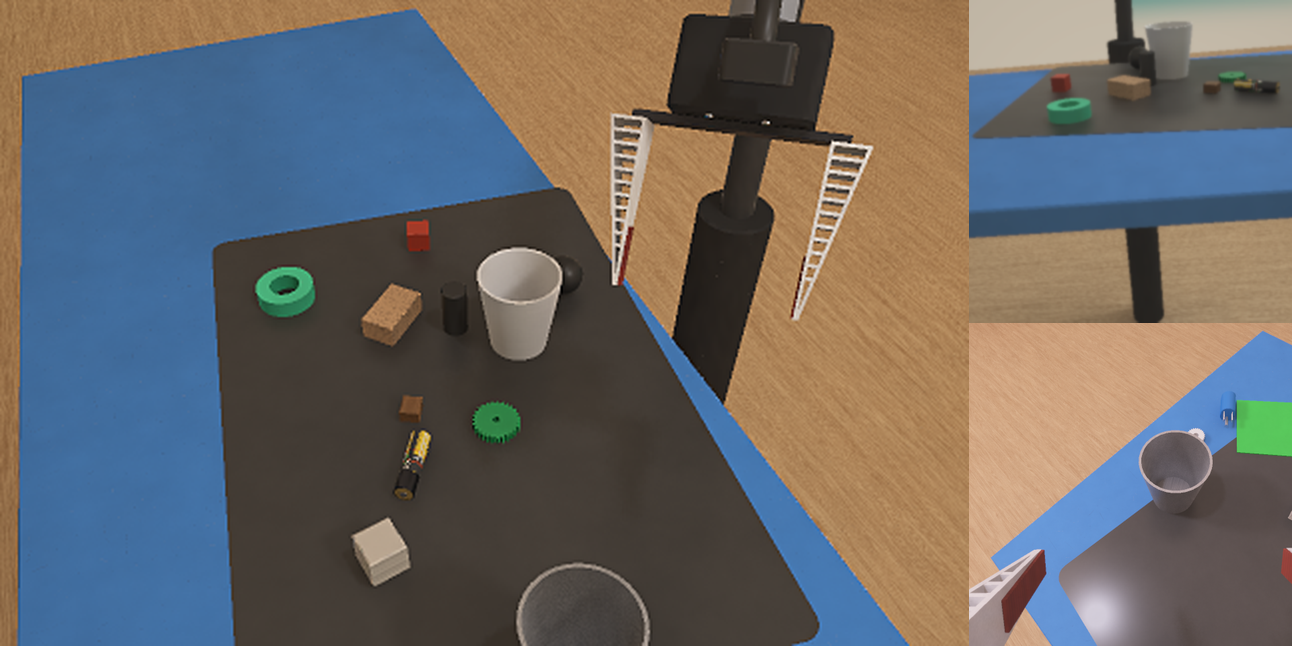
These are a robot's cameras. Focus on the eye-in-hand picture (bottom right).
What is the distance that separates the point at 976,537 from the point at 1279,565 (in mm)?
1269

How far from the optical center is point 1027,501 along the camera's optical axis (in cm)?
133.8

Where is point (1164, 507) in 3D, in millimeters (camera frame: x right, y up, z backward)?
(46, -31, -393)

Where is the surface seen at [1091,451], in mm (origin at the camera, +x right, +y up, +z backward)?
(-190, 164, -1426)

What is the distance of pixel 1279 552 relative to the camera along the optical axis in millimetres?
377

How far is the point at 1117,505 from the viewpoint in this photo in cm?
43.3

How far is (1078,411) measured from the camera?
155.0 centimetres

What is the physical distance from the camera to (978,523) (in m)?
1.315

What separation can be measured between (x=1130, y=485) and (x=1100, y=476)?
0.051m

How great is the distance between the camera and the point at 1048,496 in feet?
4.386

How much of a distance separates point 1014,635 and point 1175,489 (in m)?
0.998

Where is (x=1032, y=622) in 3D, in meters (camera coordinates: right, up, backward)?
(-0.370, -0.523, -1.102)

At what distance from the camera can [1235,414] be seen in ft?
1.589

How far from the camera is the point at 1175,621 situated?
0.355 meters

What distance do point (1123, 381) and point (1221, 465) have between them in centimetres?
130.5

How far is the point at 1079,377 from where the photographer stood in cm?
166.5

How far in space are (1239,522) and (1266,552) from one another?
2.01 inches
